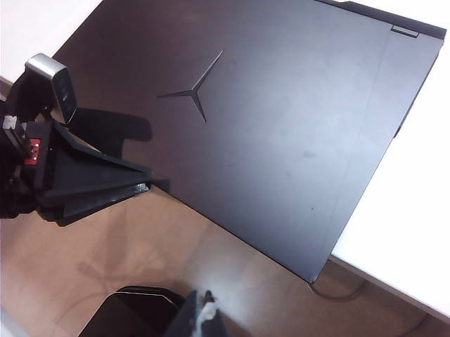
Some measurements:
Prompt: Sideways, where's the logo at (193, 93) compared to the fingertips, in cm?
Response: 3.2cm to the left.

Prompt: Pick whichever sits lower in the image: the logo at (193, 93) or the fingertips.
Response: The fingertips.

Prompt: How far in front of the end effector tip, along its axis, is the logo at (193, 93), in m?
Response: 0.246m.

